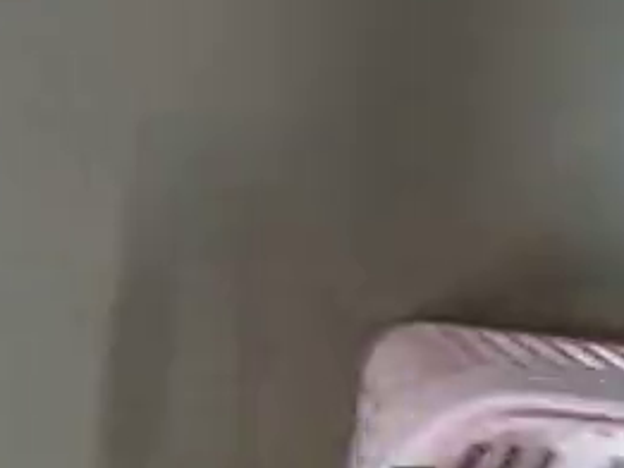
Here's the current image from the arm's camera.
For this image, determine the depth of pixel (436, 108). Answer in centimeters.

about 46.5 cm

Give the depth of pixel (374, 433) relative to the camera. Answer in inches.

about 15.5 in

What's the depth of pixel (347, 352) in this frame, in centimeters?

about 48.7 cm

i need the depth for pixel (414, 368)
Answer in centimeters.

about 40.1 cm

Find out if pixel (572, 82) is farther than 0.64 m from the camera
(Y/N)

N

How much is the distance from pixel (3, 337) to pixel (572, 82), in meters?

about 0.313 m

